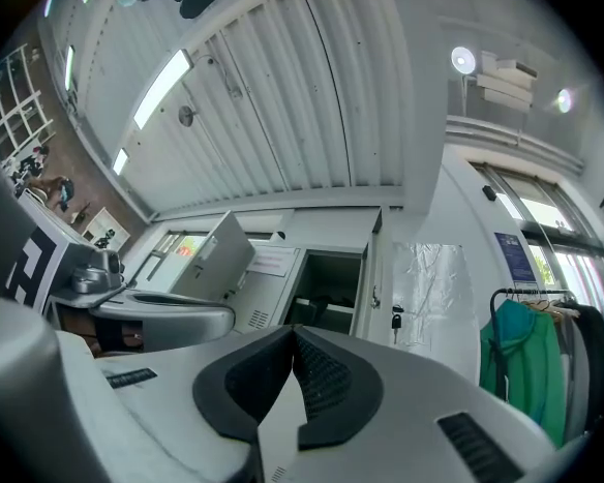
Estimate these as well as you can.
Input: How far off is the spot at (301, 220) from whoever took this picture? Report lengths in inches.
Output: 61.6
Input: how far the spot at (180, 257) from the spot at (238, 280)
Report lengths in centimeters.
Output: 258.7
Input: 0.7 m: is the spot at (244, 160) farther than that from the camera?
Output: Yes
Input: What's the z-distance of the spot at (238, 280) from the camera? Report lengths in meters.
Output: 0.673
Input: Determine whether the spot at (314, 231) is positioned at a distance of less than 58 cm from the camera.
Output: No
